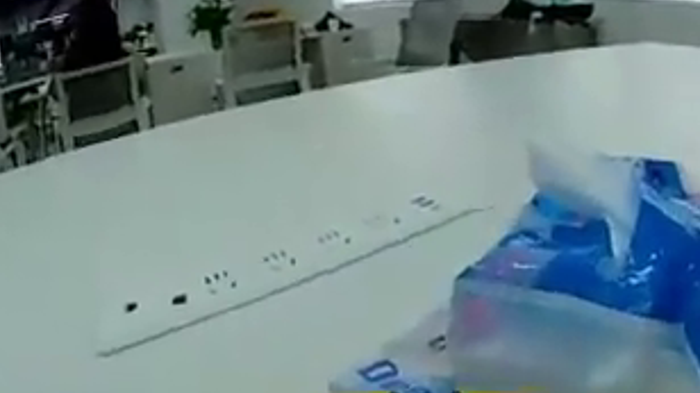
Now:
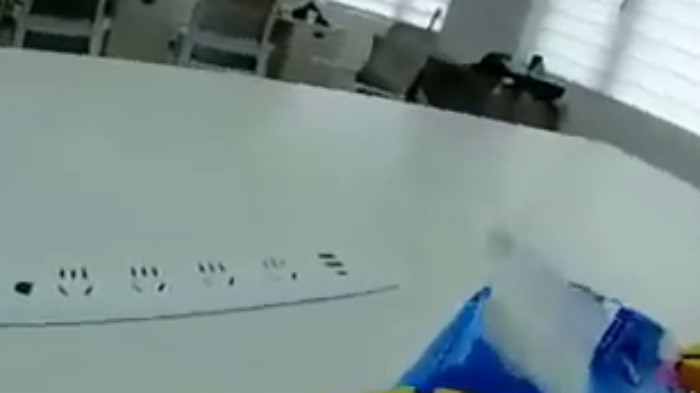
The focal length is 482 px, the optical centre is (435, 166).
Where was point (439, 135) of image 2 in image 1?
[487, 82]
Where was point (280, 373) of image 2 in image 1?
[406, 289]
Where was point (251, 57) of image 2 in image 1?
[292, 82]
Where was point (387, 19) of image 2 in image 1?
[405, 1]
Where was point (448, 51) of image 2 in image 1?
[473, 8]
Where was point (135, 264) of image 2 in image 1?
[265, 253]
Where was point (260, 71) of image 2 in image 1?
[305, 89]
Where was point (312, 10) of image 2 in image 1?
[331, 18]
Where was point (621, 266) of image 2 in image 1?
[680, 137]
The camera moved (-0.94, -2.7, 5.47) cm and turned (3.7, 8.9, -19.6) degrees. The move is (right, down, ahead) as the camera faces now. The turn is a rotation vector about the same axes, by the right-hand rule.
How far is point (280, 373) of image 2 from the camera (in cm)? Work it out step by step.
Match in image 1: (406, 289)
Lens distortion: too large to triangulate
Depth ≈ 20.6 cm
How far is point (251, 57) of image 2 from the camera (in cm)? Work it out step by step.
Match in image 1: (292, 82)
Lens distortion: too large to triangulate
Depth ≈ 262.8 cm
